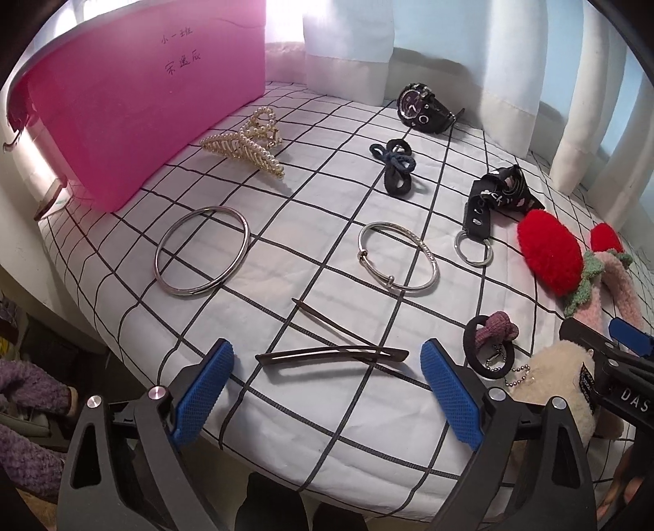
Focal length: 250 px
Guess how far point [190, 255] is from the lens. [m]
0.147m
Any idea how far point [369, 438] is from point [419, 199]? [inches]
6.4in
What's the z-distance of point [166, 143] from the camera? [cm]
19.5cm
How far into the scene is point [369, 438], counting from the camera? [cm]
9.3cm
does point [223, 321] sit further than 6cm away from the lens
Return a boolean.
true
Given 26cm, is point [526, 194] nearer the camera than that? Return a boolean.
true
